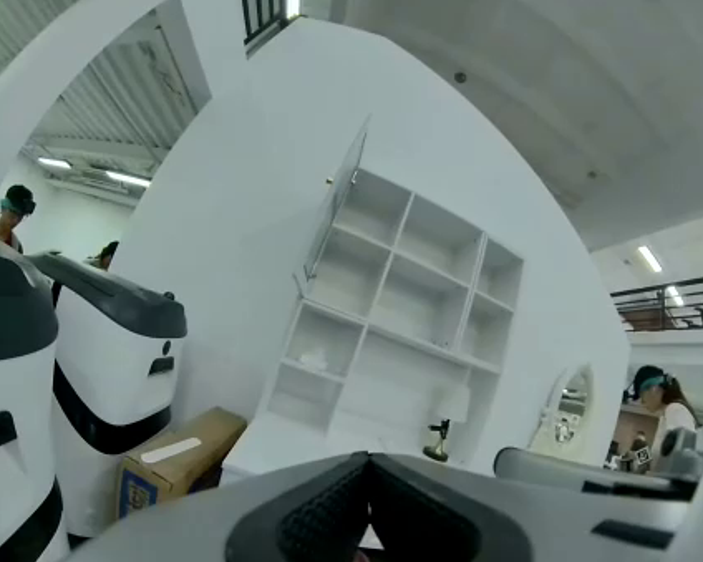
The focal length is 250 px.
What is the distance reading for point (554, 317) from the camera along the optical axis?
5.009ft

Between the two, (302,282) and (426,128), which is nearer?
(302,282)

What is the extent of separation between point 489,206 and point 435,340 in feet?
3.77

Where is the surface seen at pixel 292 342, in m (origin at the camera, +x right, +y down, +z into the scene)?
(-0.312, 0.316, 1.272)

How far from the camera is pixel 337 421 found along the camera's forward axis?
119.7 centimetres

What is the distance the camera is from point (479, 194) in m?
1.75

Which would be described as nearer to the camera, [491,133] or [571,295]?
[571,295]

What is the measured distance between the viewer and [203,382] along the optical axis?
1.22m

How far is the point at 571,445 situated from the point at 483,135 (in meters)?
2.68

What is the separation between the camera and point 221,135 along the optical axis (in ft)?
5.75

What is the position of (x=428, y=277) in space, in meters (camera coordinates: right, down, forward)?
(0.409, -0.024, 1.305)

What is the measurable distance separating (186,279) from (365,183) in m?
1.18

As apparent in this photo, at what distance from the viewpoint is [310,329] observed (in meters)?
1.30

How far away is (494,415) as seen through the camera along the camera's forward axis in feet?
4.21

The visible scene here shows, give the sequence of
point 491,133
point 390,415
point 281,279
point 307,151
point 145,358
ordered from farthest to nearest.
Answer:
point 491,133 → point 307,151 → point 281,279 → point 390,415 → point 145,358

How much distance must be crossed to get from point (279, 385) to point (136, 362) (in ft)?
2.29

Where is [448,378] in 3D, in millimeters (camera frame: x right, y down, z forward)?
(566, 560, 1314)

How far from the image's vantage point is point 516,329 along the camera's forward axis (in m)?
1.46

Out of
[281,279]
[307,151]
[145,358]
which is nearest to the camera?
[145,358]

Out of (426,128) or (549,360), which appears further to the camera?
(426,128)

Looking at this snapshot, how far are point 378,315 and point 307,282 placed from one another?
516mm

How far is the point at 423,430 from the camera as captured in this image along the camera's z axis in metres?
1.22

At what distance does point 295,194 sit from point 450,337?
4.149ft
